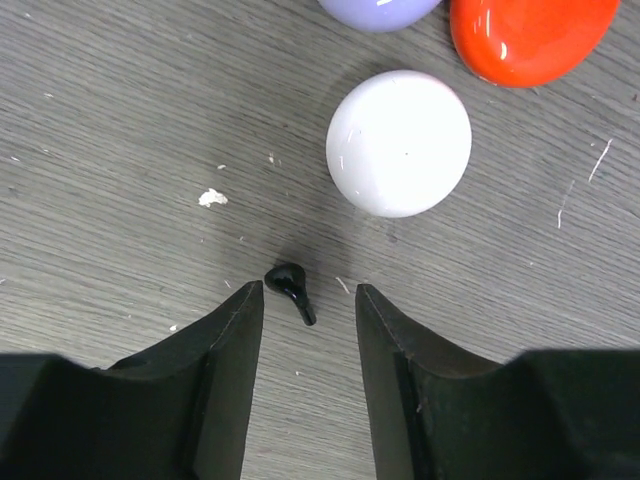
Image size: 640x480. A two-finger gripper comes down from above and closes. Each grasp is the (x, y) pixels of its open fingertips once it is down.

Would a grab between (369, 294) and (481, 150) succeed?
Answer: No

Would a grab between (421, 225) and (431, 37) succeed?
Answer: Yes

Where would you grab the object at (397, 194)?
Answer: [[336, 222], [453, 51]]

